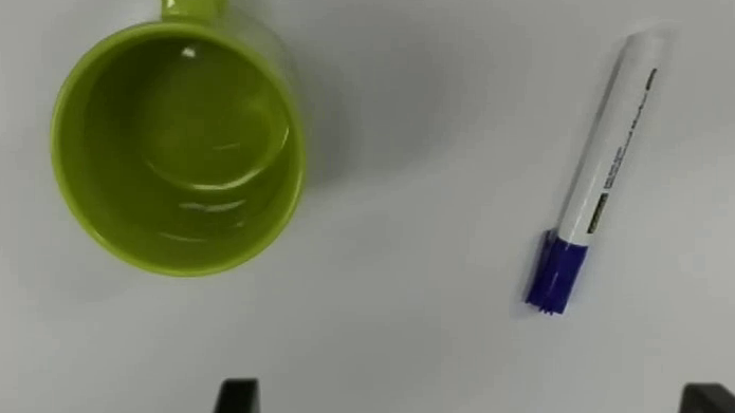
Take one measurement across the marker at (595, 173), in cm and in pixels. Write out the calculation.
Actual size ≈ 13.3 cm
Endpoints: (540, 309), (656, 28)
Apparent size = √((656 − 540)² + (309 − 28)²) = 304 px
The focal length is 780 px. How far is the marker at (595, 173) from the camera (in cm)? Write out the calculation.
Distance from the camera = focal length × actual size / apparent size = 780 × 13.3 / 304 = 34.1 cm
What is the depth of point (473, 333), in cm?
39.9
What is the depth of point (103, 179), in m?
0.29
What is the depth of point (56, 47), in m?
0.33
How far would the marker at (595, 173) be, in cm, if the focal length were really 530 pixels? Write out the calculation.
Distance from the camera = focal length × actual size / apparent size = 530 × 13.3 / 304 = 23.2 cm
